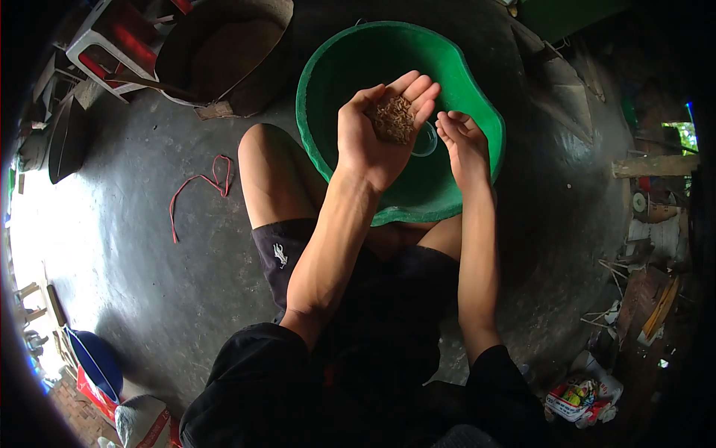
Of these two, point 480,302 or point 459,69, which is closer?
point 480,302

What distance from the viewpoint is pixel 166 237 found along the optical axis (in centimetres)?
53.0

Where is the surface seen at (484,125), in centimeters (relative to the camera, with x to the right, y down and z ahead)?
(31.9, -24.2, 46.7)

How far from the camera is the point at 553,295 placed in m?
0.742

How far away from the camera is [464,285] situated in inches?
13.94

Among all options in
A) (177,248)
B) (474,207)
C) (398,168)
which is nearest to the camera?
(398,168)

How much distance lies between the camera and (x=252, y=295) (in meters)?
0.580

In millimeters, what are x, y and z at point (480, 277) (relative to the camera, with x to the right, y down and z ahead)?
(203, 88, 327)

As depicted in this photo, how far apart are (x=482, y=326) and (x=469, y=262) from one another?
11.2cm

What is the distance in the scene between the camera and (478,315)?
0.318m

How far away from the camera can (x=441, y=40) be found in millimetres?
386

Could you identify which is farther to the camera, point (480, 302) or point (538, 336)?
point (538, 336)

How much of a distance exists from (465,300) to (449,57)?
541 mm

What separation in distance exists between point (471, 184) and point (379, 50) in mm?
459

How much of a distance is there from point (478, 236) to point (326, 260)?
0.235 meters

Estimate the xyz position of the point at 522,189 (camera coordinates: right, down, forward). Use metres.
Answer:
(0.586, -0.119, 0.644)

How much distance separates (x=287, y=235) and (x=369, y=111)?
25.4 cm

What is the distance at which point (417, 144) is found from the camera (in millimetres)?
502

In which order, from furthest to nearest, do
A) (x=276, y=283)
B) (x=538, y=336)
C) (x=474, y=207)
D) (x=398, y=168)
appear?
(x=538, y=336)
(x=276, y=283)
(x=474, y=207)
(x=398, y=168)

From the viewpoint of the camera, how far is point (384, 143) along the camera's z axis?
0.785 feet

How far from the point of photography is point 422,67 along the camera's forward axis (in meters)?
0.479

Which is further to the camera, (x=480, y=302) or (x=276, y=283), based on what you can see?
(x=276, y=283)

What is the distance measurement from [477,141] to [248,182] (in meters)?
0.398
